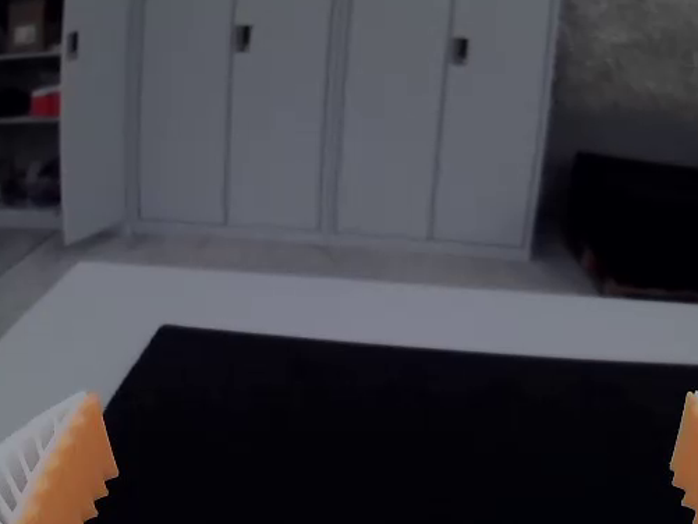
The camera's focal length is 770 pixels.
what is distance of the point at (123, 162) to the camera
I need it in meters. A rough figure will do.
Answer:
3.5m
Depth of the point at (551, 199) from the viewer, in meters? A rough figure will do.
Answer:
3.9m
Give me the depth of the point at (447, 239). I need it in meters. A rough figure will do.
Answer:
3.6m
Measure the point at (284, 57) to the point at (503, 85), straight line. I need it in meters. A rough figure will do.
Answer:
1.0m
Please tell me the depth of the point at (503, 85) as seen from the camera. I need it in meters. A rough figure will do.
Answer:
3.3m
